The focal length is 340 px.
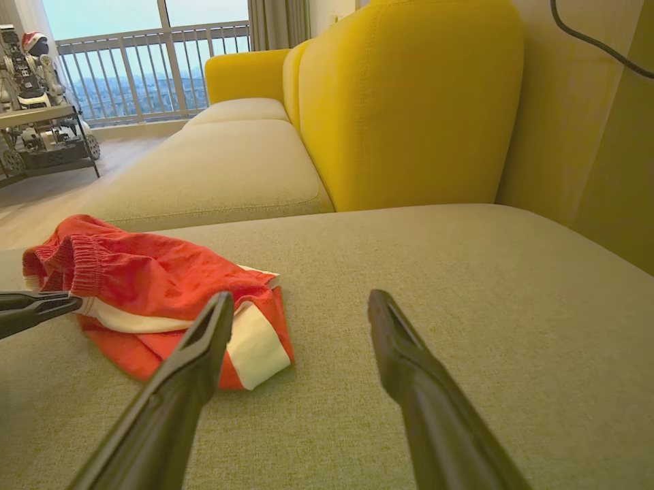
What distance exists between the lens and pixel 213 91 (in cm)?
272.8

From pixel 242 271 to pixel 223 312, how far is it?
0.189 meters

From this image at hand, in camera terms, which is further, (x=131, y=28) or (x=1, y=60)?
(x=131, y=28)

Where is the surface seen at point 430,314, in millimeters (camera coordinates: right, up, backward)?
(90, -61, -299)

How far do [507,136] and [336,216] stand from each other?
379mm

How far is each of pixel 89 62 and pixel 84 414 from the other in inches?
177.21

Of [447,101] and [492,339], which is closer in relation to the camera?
[492,339]

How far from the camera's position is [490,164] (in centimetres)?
67.5

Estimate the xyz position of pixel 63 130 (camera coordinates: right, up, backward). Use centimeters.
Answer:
(-218.4, 96.4, -264.3)

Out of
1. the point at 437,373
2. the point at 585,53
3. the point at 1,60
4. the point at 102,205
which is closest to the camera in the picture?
the point at 437,373

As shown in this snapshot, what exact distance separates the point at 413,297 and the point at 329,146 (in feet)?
1.745

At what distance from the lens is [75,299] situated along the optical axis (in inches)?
9.23

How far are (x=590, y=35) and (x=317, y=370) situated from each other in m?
0.605

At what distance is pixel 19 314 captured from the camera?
204mm

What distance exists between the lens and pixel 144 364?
22.5cm

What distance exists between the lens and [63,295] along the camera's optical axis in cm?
23.3

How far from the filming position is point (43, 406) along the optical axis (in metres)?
0.210

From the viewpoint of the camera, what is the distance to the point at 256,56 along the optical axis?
2.672 metres

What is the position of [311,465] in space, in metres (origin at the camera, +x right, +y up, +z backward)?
(-0.009, -0.131, -0.188)

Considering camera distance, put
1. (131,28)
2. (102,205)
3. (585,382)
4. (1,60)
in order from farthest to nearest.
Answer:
(131,28), (1,60), (102,205), (585,382)

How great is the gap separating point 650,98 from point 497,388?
51.0cm

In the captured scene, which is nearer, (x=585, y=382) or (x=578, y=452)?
(x=578, y=452)

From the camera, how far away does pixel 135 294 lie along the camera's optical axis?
25.5 centimetres
